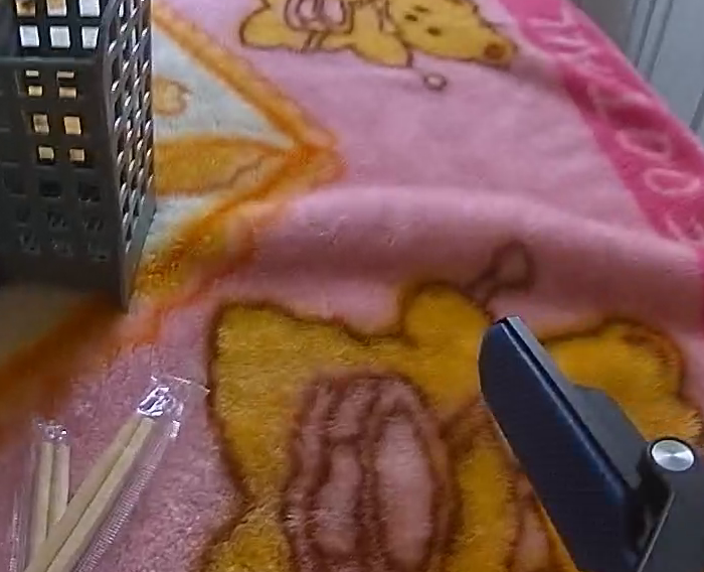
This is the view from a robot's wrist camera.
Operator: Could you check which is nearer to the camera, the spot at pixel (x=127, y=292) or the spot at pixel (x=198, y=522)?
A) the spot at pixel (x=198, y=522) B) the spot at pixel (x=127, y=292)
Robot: A
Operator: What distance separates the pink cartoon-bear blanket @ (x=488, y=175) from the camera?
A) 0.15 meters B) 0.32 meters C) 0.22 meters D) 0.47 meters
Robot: B
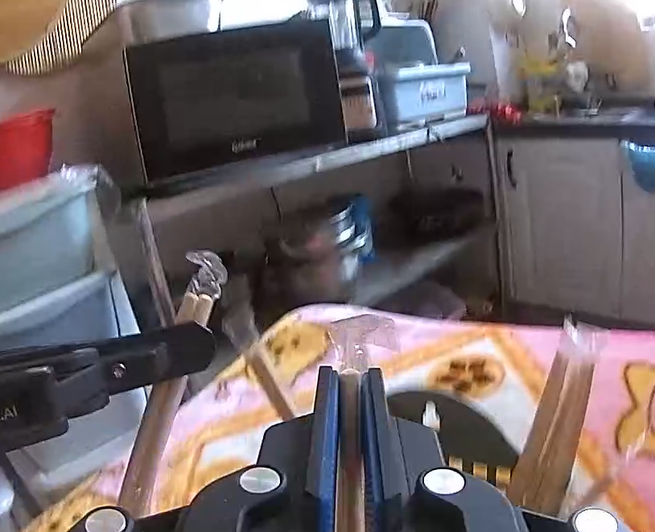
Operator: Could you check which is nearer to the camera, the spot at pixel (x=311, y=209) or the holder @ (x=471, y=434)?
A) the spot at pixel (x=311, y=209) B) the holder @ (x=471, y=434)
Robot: B
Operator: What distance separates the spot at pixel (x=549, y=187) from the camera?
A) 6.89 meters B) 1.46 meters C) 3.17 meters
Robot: B
